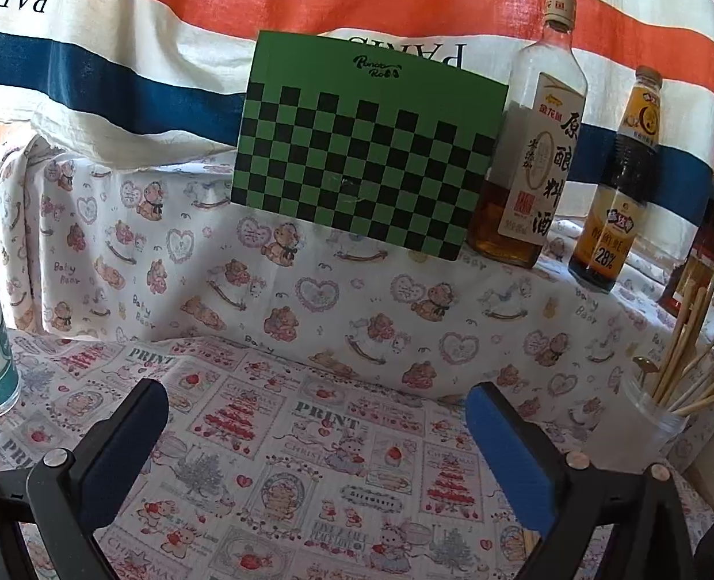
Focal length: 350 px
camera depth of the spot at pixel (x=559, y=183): 25.4 cm
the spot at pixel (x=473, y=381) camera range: 30.8 cm
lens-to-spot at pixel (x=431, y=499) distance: 22.3 cm
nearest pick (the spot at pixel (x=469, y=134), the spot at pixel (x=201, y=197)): The spot at pixel (x=469, y=134)
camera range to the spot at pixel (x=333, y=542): 17.5 cm
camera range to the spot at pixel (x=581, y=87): 21.7 cm
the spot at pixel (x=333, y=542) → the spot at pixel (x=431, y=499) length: 8.3 cm
